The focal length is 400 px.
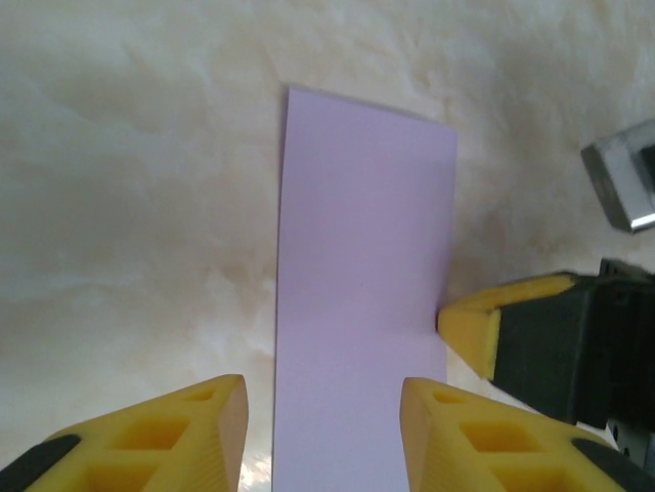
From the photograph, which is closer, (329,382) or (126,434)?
(126,434)

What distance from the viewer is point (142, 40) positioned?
0.463 ft

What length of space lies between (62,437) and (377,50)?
0.645ft

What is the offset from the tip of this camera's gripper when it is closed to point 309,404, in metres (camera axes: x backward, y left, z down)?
(-0.075, 0.006, 0.031)

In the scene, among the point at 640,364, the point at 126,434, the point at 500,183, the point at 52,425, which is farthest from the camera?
the point at 500,183

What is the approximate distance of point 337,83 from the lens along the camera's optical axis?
18.4 centimetres

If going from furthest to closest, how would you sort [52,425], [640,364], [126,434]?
1. [640,364]
2. [52,425]
3. [126,434]

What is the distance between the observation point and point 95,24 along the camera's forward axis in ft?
0.439

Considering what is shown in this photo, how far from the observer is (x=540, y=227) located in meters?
0.263

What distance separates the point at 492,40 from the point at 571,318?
0.583 ft

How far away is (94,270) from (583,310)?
0.181 meters

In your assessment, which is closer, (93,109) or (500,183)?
(93,109)

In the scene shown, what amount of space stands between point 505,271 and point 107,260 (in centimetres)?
21.1

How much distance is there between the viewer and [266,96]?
0.541 feet

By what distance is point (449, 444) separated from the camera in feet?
0.206

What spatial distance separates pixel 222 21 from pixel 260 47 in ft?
0.056

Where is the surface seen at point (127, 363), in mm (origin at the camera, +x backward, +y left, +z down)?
(-134, 65, 38)

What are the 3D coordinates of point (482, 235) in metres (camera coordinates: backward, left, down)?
(-0.232, -0.093, -0.008)

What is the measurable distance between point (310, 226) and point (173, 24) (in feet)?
0.302

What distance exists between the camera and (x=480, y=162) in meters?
0.234

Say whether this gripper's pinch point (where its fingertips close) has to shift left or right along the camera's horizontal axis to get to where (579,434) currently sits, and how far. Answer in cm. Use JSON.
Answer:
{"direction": "right", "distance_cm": 4.2}

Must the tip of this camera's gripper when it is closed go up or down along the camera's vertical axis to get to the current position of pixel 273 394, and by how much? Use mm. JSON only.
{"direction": "down", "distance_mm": 23}

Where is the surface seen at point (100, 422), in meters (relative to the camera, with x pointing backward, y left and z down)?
(-0.069, 0.038, 0.030)

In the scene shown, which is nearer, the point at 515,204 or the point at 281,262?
the point at 281,262

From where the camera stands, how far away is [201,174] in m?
0.150

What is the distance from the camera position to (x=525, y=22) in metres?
0.264

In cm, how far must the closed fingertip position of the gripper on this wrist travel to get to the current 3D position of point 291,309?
7.4
